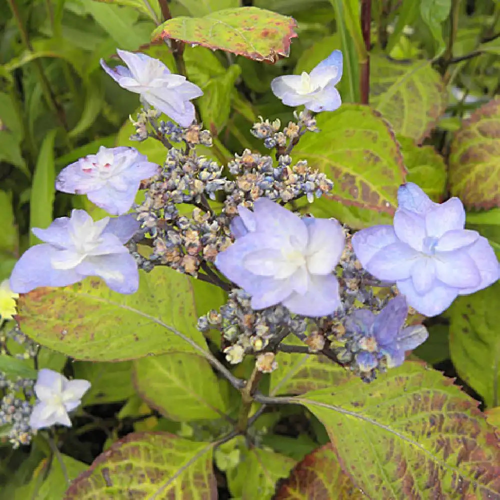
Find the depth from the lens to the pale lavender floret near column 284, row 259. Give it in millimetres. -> 238 millimetres.
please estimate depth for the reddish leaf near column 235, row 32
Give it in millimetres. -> 309 millimetres.
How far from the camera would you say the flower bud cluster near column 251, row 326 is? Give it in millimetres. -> 263 millimetres.
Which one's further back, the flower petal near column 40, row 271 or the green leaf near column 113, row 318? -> The green leaf.
